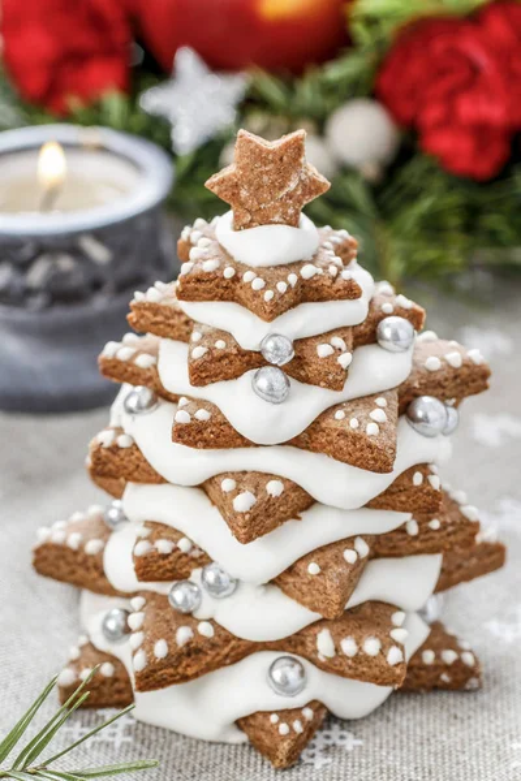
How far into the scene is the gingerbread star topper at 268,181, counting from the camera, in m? 0.420 meters
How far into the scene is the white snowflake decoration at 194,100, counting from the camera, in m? 0.667 meters
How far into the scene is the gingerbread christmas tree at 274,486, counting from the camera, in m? 0.431 meters
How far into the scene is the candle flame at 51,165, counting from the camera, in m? 0.592 meters
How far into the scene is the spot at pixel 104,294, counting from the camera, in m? 0.595 meters
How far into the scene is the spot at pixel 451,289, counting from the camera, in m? 0.687 meters
